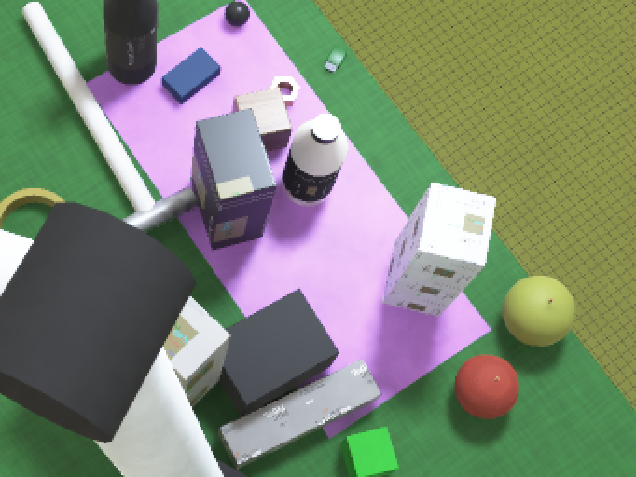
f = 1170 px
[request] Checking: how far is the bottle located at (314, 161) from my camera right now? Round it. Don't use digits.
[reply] Four feet.
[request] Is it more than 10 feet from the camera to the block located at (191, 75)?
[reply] Nope.
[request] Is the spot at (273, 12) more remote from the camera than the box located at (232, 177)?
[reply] Yep.
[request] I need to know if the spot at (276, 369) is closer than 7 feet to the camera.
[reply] Yep.
